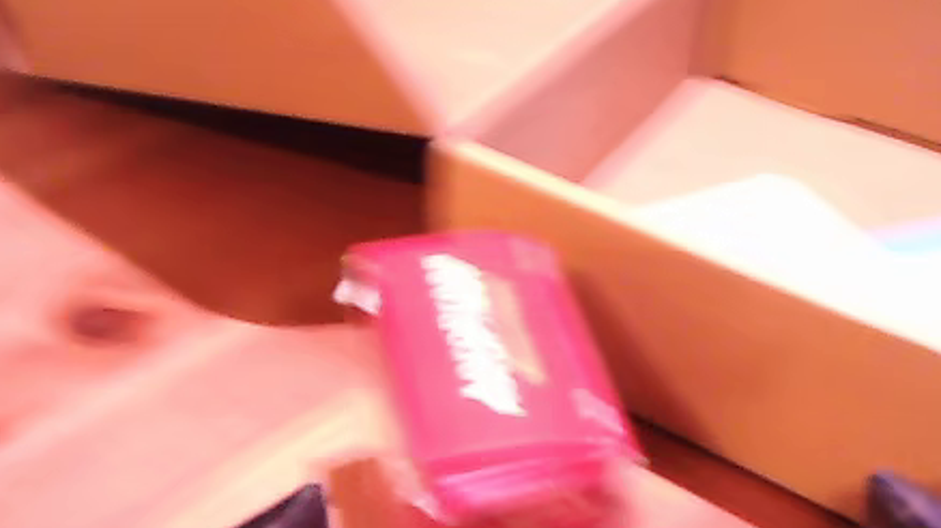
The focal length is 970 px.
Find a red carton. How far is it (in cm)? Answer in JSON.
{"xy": [518, 441], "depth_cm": 18.7}
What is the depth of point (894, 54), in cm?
37.7
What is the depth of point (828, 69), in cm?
39.5
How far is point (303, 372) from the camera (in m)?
0.28
